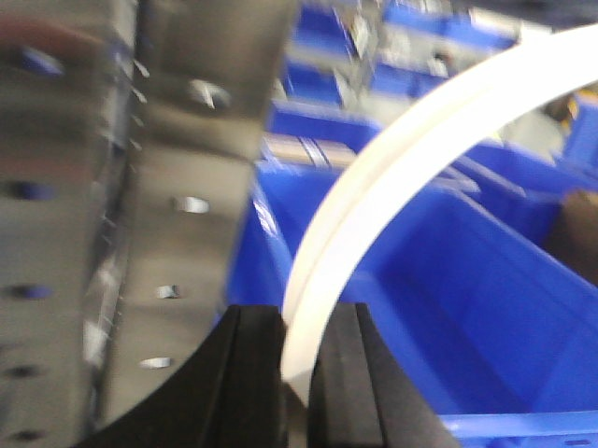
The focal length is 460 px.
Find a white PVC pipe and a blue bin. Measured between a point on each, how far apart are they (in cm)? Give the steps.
White PVC pipe: at (392, 178), depth: about 9.2 cm
Blue bin: at (486, 309), depth: about 57.1 cm
Difference in the image plane: about 26.2 cm
Depth difference = 57.1 - 9.2 = 47.9 cm
Distance = sqrt(difference in the image plane^2 + depth difference^2) = sqrt(26.2^2 + 47.9^2) = 54.6 cm
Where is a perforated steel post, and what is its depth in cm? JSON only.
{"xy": [141, 215], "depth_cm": 20.6}
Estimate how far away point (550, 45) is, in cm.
9.2
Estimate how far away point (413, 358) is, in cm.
54.6
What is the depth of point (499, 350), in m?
0.544
